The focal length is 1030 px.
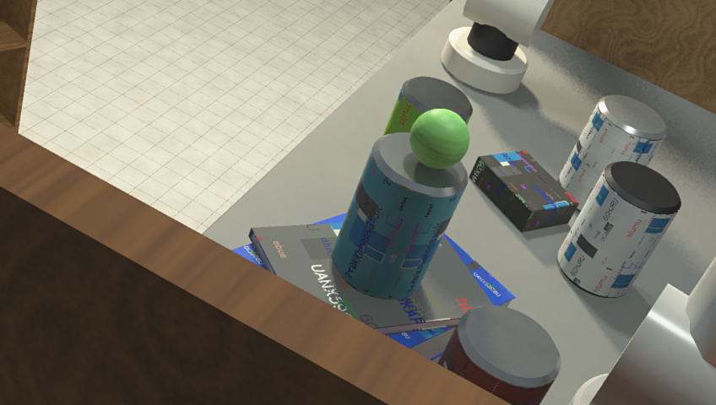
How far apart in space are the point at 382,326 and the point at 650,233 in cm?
28.7

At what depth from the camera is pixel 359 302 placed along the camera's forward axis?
772mm

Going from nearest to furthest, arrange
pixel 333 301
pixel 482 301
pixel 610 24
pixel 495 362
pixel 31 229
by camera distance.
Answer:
pixel 31 229
pixel 495 362
pixel 333 301
pixel 482 301
pixel 610 24

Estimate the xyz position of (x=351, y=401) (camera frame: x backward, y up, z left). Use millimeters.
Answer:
(-232, -45, 1)

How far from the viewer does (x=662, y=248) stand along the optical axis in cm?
105.5

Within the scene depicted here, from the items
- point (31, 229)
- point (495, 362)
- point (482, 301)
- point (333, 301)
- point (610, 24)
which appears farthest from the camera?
point (610, 24)

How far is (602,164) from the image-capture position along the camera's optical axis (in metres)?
1.02

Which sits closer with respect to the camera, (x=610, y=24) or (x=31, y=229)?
(x=31, y=229)

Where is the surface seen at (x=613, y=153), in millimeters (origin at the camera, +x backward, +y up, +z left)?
(-1012, 49, -251)

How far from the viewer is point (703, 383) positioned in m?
0.69

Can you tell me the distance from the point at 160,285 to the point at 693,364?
0.54 meters

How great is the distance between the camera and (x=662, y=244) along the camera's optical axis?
3.481ft

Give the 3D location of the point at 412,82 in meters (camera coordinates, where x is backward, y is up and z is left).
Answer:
(-0.904, 0.106, -0.048)

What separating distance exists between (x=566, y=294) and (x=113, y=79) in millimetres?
1723

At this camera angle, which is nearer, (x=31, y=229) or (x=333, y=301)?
(x=31, y=229)

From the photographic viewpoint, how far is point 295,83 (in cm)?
268.7

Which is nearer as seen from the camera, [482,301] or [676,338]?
[676,338]

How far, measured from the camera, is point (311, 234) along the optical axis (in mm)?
818

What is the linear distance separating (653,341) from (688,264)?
0.37m

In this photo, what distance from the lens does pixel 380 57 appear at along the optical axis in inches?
116.05

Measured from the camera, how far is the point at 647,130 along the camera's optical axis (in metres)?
1.00

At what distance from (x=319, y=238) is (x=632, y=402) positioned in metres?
0.27

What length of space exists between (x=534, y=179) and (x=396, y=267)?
0.32 meters
